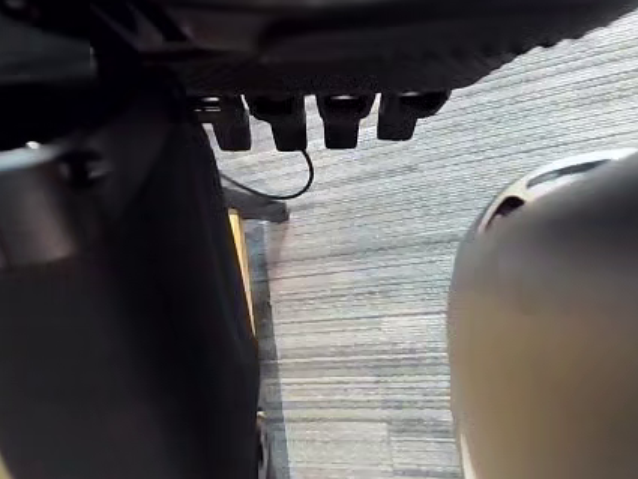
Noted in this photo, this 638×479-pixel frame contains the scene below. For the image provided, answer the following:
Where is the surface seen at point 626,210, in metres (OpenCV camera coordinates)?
(0.076, -0.007, 0.116)

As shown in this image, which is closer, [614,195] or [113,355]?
[113,355]

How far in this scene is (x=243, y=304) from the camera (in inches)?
3.15

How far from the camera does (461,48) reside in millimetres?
60

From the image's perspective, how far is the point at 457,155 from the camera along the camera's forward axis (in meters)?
0.540

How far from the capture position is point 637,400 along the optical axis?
10.4 centimetres

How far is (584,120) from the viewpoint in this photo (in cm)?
49.6

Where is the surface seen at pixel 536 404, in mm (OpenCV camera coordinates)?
(58, 44, 128)

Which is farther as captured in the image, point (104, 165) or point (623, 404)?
point (623, 404)

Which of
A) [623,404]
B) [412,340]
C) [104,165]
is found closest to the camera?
[104,165]

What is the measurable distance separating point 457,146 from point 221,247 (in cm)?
51.9

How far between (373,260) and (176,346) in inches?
20.61

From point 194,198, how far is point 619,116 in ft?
1.827

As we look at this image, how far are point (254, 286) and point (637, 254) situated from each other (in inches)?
21.46

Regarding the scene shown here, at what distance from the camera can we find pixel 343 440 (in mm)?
577

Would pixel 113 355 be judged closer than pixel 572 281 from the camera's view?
Yes

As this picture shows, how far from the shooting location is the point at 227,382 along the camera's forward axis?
0.220ft

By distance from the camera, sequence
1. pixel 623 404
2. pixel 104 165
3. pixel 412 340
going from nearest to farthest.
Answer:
pixel 104 165, pixel 623 404, pixel 412 340

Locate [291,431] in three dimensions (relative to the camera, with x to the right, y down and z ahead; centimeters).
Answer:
(-3.5, 24.7, 60.0)

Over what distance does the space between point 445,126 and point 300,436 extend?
42.9 centimetres

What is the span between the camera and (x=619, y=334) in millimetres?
110

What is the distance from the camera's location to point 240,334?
7.3cm
